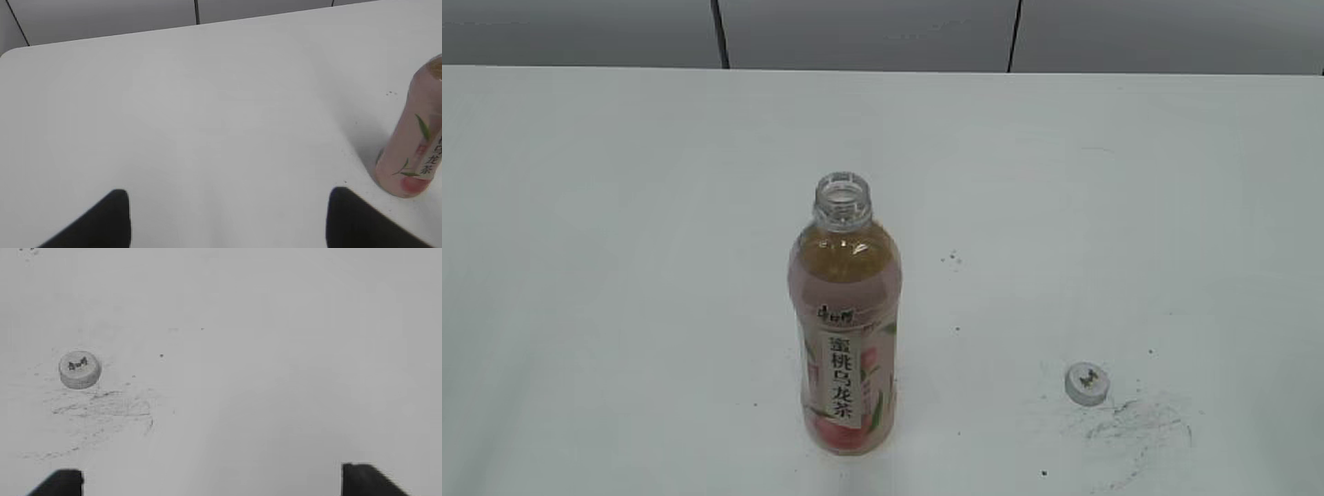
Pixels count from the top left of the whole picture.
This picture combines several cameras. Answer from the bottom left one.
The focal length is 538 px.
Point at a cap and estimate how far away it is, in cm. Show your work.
Position in the image: (80, 367)
Opposite edges: (58, 369), (100, 369)
Span in pixels = 100 - 58 = 42 px
Actual span ≈ 3.1 cm
Distance from the camera = focal length * actual span / span in pixels = 538 * 3.1 / 42 = 39.7 cm
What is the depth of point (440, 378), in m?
0.46
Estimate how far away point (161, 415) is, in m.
0.41
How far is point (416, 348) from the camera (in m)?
0.47
